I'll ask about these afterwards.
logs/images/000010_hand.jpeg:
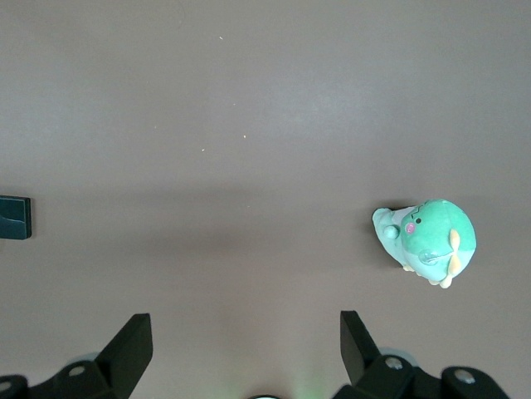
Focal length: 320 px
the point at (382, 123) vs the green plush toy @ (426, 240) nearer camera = green plush toy @ (426, 240)
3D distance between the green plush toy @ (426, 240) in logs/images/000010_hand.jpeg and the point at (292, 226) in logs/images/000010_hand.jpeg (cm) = 25.1
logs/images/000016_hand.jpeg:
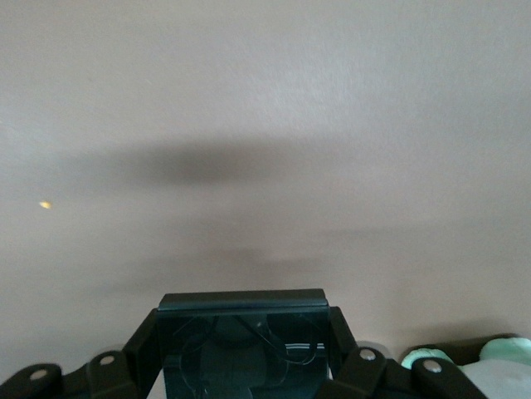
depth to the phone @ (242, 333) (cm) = 13.1
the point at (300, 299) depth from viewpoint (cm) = 13.4
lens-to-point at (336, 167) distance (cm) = 22.1
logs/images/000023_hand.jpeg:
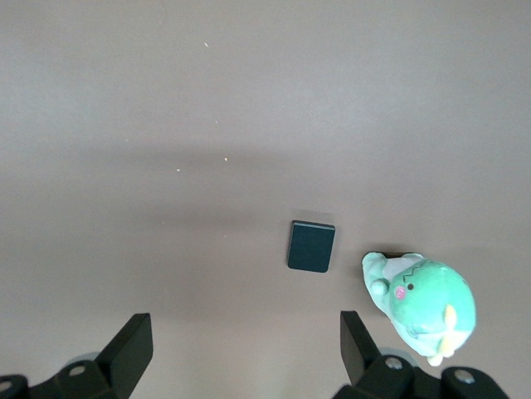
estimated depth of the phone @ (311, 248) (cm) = 55.2
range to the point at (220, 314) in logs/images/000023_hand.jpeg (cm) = 59.7
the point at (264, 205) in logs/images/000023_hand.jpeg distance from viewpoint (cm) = 54.6
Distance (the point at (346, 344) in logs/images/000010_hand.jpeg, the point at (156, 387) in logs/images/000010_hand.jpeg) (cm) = 71.5
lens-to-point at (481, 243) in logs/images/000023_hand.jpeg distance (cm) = 54.0
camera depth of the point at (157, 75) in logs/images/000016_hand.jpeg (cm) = 20.8
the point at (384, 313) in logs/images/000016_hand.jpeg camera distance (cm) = 24.6
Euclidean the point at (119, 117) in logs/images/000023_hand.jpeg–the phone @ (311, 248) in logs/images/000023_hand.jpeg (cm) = 38.6
